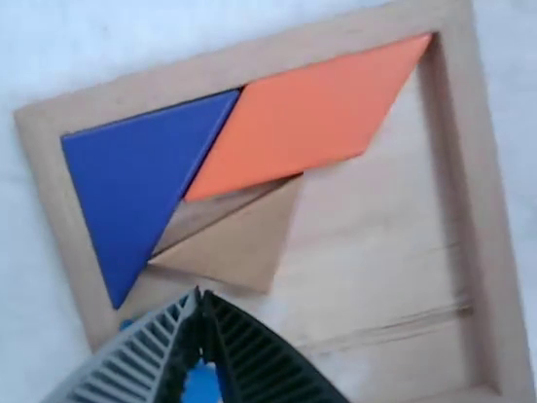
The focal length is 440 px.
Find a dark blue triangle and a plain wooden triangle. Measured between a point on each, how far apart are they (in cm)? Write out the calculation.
Dark blue triangle: pixel (137, 183), depth ≈ 12.1 cm
Plain wooden triangle: pixel (231, 245), depth ≈ 12.5 cm
Difference across the image ≈ 3.1 cm
Depth difference = 12.5 - 12.1 = 0.4 cm
Straight-line distance = √(difference across the image² + depth difference²) = √(3.1² + 0.4²) = 3.1 cm
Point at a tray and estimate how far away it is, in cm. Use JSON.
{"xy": [459, 187], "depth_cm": 12.4}
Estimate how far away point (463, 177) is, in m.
0.123
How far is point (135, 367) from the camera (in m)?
0.099
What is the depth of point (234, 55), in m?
0.114
